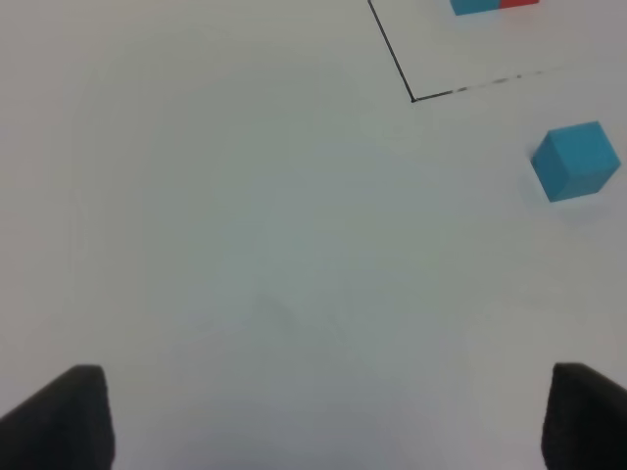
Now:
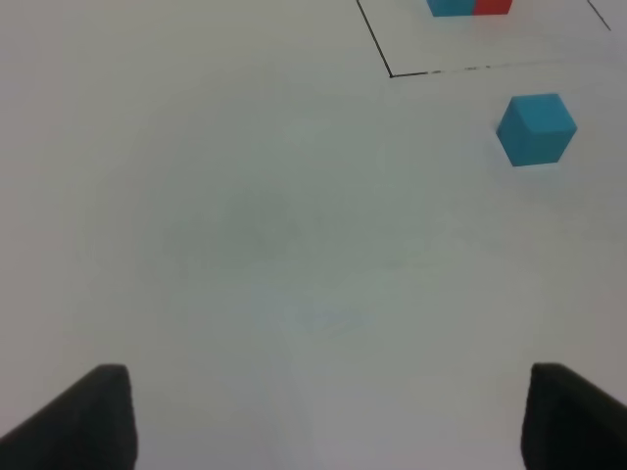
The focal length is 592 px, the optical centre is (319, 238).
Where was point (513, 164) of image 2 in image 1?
[550, 199]
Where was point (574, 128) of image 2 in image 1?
[618, 164]
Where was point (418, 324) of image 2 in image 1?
[458, 405]
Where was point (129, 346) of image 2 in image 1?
[168, 456]
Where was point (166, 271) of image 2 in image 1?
[195, 367]
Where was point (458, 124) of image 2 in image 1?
[489, 155]
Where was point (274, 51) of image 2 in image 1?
[285, 81]
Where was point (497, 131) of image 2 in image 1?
[532, 161]
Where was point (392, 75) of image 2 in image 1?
[413, 99]
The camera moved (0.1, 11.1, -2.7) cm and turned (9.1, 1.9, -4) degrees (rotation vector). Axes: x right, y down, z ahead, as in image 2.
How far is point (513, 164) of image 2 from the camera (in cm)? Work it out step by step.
Match in image 1: (550, 199)
Lens distortion: small
Without the rotation = (550, 199) rotated by (-9.1, -1.9, 4) degrees = (527, 309)
Shift in y = 309 - 164 = 145 px
Pixels from centre = 309 - 238 = 71 px
Depth = (focal length * move down - pixels from centre * move ahead) / shift = (592 * 11.1 - 71 * (-2.7)) / 145 = (6571.2 - (-191.7)) / 145 = 6762.9 / 145 = 46.6 cm
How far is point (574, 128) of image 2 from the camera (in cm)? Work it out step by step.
Match in image 1: (618, 164)
Lens distortion: small
Without the rotation = (618, 164) rotated by (-9.1, -1.9, 4) degrees = (594, 279)
Shift in y = 279 - 128 = 151 px
Pixels from centre = 279 - 238 = 41 px
Depth = (focal length * move down - pixels from centre * move ahead) / shift = (592 * 11.1 - 41 * (-2.7)) / 151 = (6571.2 - (-110.7)) / 151 = 6681.9 / 151 = 44.3 cm
